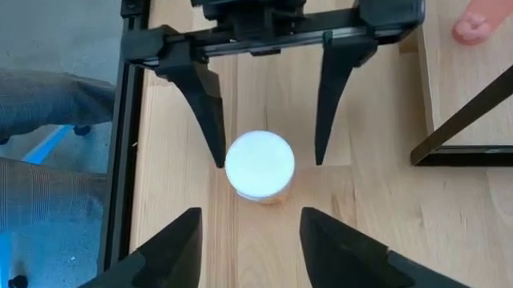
how far away is the orange bottle at pixel (484, 5) from the white cap at pixel (260, 158)
Measure in millimetres.
Answer:
165 mm.
How about the white cap at pixel (260, 158), does it exceed 100 mm across? (Y/N)
Answer:
N.
